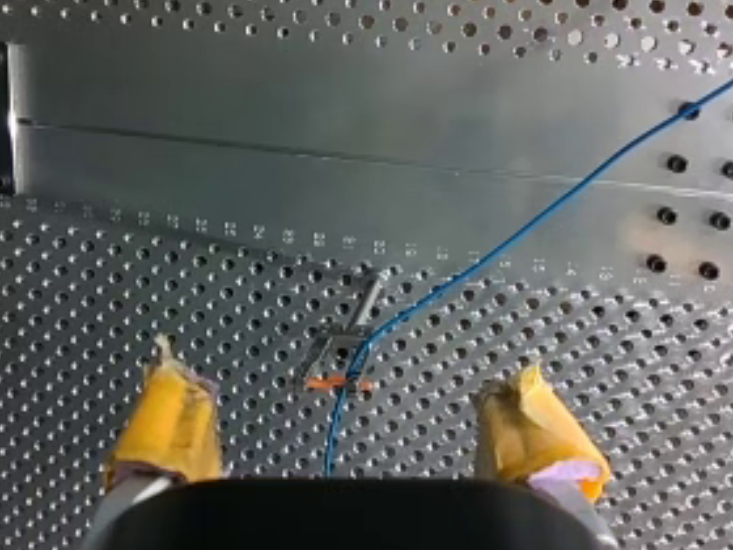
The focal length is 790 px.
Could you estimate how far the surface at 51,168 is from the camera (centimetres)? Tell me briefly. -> Somewhere near 52.2 cm.
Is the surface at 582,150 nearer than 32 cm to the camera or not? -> no
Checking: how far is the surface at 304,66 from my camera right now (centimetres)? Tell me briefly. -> Maybe 48.0 cm.
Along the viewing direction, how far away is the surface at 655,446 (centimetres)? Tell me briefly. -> 51.7 cm.
